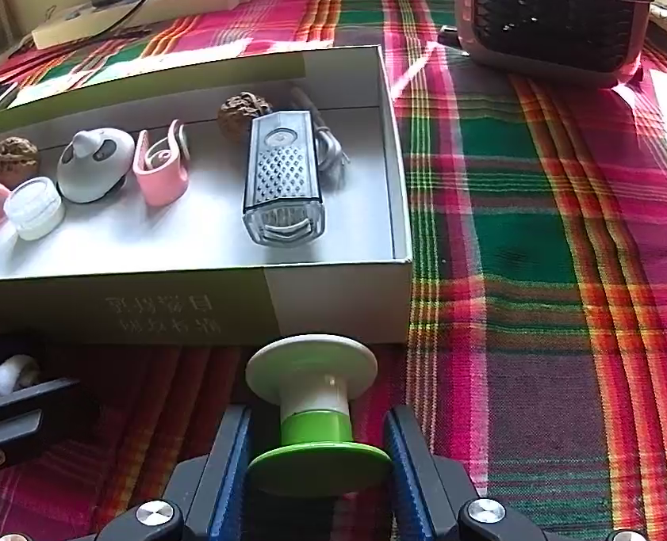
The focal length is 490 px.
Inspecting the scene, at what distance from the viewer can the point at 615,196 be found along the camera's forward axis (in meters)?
0.189

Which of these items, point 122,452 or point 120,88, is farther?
point 120,88

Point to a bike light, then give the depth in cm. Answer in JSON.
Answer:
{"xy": [284, 181], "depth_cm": 16.7}

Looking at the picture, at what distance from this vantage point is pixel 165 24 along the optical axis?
0.408m

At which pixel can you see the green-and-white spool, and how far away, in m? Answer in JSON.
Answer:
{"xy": [314, 408], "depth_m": 0.109}

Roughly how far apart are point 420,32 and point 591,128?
160 mm

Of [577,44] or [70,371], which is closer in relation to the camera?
[70,371]

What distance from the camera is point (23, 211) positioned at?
0.622 ft

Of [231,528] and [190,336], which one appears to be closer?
[231,528]

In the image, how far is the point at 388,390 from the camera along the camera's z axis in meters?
0.138

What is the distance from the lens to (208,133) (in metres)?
0.240

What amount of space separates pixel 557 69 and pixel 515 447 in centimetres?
22.7

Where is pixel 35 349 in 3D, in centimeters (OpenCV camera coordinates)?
(-10.4, 2.7, 14.6)

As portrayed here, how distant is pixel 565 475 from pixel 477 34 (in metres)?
0.243

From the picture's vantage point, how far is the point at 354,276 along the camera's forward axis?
0.125 metres

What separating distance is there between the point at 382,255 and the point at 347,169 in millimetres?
54

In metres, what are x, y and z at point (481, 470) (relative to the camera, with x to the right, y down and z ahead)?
(0.040, 0.053, 0.119)

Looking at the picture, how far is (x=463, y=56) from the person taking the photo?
0.289 meters

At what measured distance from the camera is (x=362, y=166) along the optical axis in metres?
0.208

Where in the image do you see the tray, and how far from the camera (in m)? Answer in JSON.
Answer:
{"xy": [128, 312], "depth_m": 0.137}
